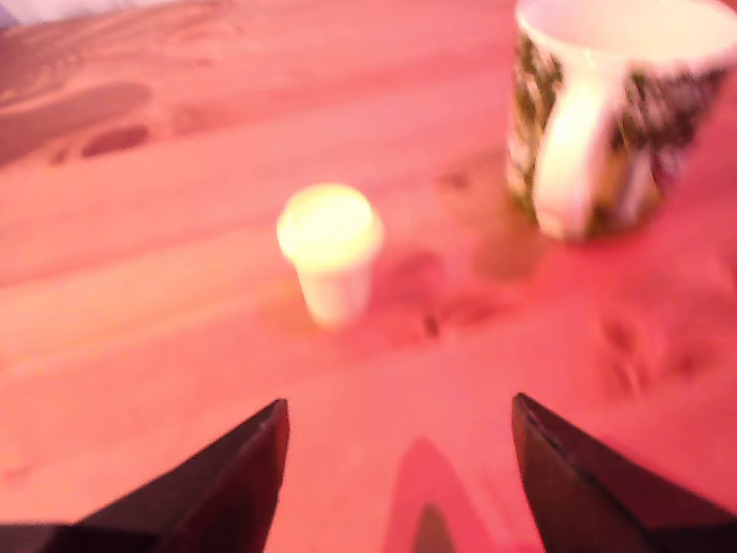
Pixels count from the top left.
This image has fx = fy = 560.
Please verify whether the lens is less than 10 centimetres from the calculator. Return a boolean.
not in view
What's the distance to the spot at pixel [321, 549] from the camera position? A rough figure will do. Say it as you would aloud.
sixteen centimetres
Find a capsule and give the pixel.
[331, 251]
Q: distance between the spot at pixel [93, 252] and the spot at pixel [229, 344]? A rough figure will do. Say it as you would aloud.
nine centimetres
